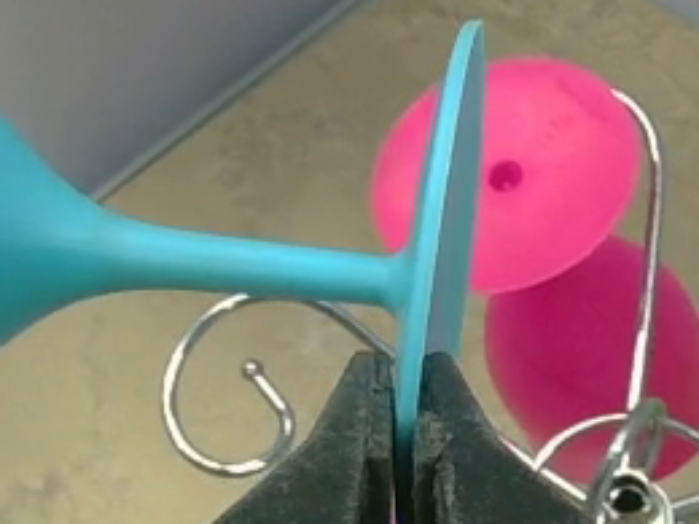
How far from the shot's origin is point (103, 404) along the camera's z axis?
0.714 meters

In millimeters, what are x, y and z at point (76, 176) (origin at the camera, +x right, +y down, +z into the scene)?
(-216, -68, 855)

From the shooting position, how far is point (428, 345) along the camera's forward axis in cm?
13.8

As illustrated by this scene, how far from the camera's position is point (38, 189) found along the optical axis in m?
0.153

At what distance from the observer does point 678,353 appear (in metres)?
0.363

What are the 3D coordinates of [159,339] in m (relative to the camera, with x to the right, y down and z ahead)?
(-0.128, 0.053, 0.730)

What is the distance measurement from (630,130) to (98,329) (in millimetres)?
542

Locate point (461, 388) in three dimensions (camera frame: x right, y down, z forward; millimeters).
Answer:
(14, 16, 130)

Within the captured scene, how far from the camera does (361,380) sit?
0.441 feet

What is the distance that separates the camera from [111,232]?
153 mm

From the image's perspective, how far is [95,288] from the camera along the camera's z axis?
6.09 inches

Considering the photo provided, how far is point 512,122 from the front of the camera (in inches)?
11.61

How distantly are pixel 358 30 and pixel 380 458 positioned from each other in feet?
2.485

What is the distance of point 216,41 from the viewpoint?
0.863 metres
